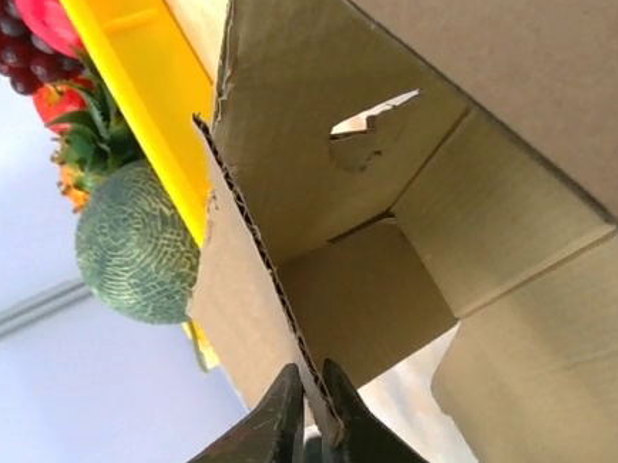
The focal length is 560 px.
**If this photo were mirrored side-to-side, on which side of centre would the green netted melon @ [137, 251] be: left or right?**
right

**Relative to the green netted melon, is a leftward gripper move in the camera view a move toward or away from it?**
toward

